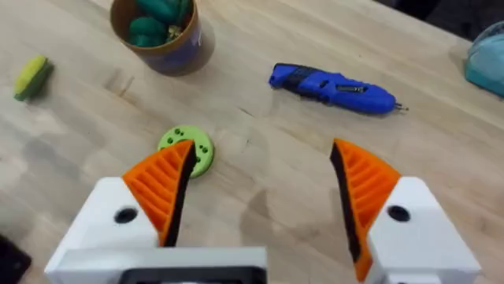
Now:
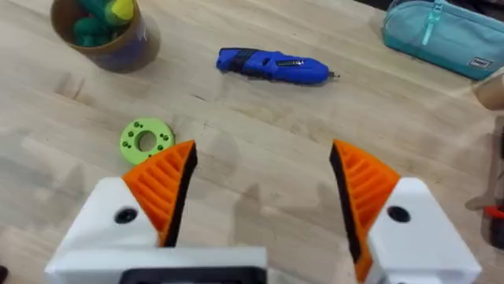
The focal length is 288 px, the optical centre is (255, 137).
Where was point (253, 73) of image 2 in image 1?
[307, 94]
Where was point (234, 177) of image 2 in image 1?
[271, 205]
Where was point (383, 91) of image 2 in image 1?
[457, 133]
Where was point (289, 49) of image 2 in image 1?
[351, 71]
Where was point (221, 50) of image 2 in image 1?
[277, 65]
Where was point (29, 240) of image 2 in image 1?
[54, 234]
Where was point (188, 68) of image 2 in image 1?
[239, 79]
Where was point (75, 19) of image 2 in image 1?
[133, 17]
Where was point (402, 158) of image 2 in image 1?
[473, 216]
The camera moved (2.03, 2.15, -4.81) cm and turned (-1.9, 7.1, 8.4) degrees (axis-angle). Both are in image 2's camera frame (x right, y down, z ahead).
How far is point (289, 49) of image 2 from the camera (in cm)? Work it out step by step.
Same point in image 1: (351, 71)
Lens distortion: small
With the camera's turn undone = (351, 71) rotated by (1.9, -7.1, -8.4) degrees = (303, 53)
Parallax in x = 303 - 289 = 14 px
Pixels from centre = 303 - 255 = 48 px
Depth = (focal length · move right - pixels from centre · move ahead) / parallax = (288 · 2.03 - 48 · (-4.81)) / 14 = (584.64 - (-230.88)) / 14 = 815.52 / 14 = 58.3 cm
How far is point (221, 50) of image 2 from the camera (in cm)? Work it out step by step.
Same point in image 1: (277, 65)
Lens distortion: small
With the camera's turn undone = (277, 65) rotated by (1.9, -7.1, -8.4) degrees = (230, 55)
Parallax in x = 230 - 221 = 9 px, too small to triangulate
Depth ≈ 53.5 cm
